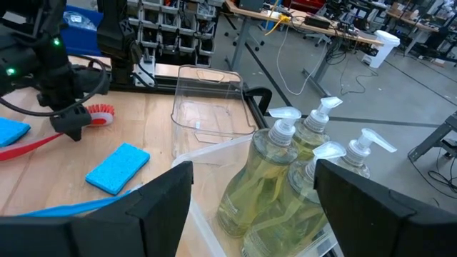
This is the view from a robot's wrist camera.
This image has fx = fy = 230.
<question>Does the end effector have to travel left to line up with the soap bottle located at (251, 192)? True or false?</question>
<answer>false</answer>
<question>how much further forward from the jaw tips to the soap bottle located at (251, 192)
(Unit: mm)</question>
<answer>164 mm</answer>
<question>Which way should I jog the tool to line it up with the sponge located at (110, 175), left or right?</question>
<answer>left</answer>
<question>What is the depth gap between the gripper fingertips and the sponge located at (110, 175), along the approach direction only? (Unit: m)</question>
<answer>0.255 m</answer>
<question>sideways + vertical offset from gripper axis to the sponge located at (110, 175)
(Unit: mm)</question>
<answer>left by 223 mm and down by 165 mm</answer>
